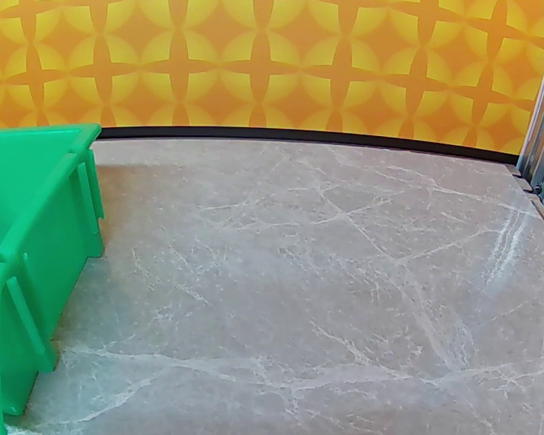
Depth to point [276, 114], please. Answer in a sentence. The scene depth at point [276, 114] is 447 mm.
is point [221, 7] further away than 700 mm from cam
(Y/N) N
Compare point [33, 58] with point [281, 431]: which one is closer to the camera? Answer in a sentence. Depth-wise, of point [33, 58] and point [281, 431], the nearer is point [281, 431].
